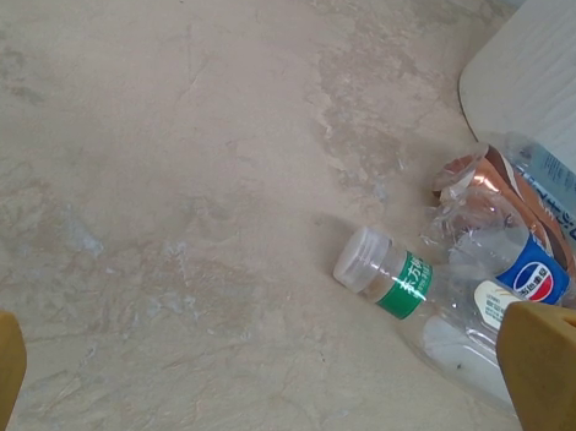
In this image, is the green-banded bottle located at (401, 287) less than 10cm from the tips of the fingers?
no
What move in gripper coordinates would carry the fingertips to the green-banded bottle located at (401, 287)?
right 8.7cm, then down 12.4cm, then forward 15.3cm
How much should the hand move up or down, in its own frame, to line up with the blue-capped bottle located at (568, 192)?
down 12.3cm
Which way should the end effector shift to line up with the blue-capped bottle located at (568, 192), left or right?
right
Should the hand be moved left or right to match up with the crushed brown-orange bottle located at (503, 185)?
right
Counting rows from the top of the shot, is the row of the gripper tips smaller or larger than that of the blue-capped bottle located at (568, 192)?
larger
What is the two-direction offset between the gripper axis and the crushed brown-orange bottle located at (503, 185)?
right 17.8cm, then down 9.8cm
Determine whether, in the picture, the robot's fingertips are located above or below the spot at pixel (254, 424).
above
